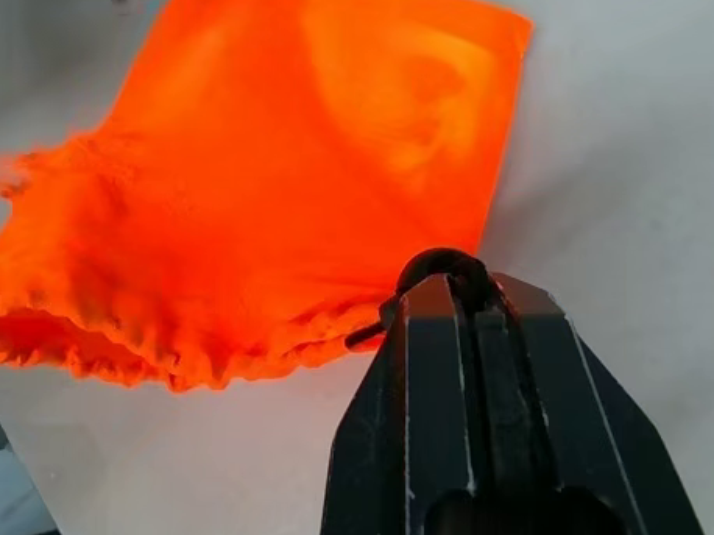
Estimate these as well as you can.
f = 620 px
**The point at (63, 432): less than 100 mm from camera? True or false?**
False.

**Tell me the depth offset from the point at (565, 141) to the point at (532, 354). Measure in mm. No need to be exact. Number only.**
-167

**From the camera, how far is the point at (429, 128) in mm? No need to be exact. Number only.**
216

